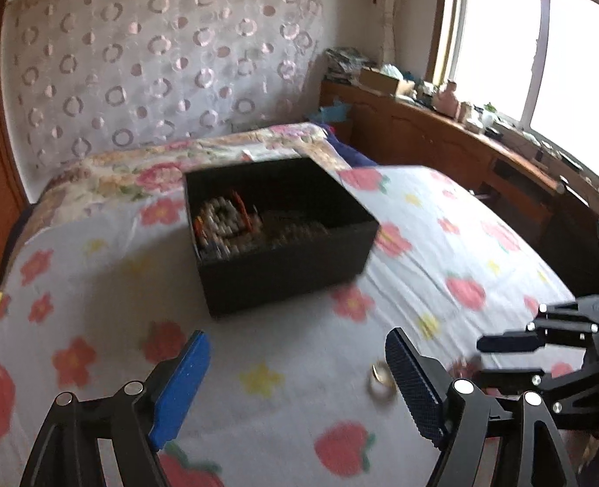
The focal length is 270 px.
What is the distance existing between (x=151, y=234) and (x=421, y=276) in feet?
0.87

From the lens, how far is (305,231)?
0.801ft

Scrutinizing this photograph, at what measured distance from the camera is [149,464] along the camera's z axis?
37 mm

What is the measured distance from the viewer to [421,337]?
0.18 meters

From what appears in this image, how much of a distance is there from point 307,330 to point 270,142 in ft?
3.77

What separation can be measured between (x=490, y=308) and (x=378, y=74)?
1.79m

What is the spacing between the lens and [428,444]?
117mm

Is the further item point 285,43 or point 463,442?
point 285,43

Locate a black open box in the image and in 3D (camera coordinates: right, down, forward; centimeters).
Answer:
(282, 227), at (-1.6, -1.5, 24.8)

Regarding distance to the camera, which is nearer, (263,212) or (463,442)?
(463,442)

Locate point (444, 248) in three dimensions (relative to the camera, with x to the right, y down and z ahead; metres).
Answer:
(0.162, 0.003, 0.269)

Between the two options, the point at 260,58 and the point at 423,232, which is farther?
the point at 260,58

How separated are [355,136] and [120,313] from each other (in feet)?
6.34

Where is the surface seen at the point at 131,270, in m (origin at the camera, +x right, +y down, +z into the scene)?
(-0.147, 0.022, 0.202)

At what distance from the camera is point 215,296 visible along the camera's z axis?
0.531ft

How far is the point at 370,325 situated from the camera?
0.19 metres

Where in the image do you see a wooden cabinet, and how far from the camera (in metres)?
(451, 148), 1.201 metres

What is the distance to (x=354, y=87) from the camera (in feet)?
5.54

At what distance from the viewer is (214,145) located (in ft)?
3.67
